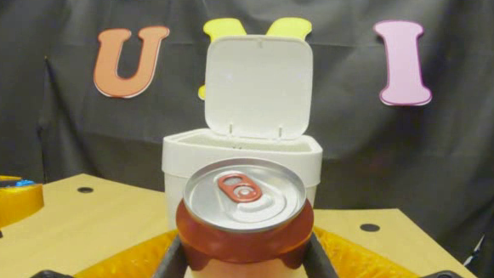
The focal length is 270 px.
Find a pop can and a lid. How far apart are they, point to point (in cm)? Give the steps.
Pop can: pixel (244, 214), depth: about 10.8 cm
Lid: pixel (259, 65), depth: about 48.1 cm
Gap across the image: about 14.5 cm
Depth gap = 48.1 - 10.8 = 37.3 cm
Straight-line distance = sqrt(gap across the image^2 + depth gap^2) = sqrt(14.5^2 + 37.3^2) = 40.0 cm
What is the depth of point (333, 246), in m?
0.117
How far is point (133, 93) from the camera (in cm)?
89.1
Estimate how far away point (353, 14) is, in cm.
78.6
